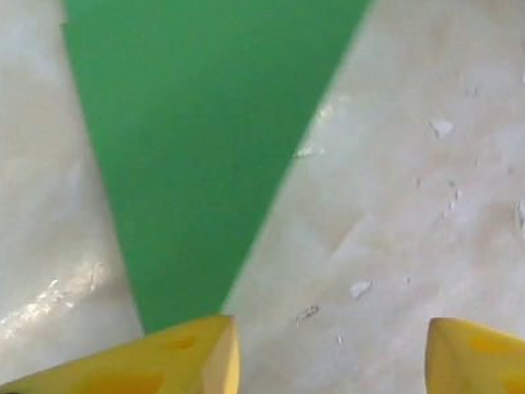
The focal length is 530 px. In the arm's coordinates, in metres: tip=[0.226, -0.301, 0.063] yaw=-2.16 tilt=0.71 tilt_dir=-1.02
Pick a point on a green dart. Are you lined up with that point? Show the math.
Green dart: at (217, 27)
Spot straight below the gripper: (269, 311)
Offset right in the picture ~ -0.017 m
Offset up in the picture ~ 0.076 m
Picture right, in the arm's axes = (cos(yaw), sin(yaw)) = (cos(-2.16), sin(-2.16)) = (-0.556, -0.831)
Picture up, in the arm's axes = (-sin(yaw), cos(yaw)) = (0.831, -0.556)
Move = offset right * picture right + offset up * picture up = -0.017 * (-0.556, -0.831) + 0.076 * (0.831, -0.556) = (0.073, -0.028) m
Goal = tip + move = (0.226, -0.301) + (0.073, -0.028) = (0.299, -0.329) m
Distance to move = sqrt(0.073**2 + (-0.028)**2) = 0.078 m
Lined up (within 0.02 m)? 0.078 >= 0.02, so no
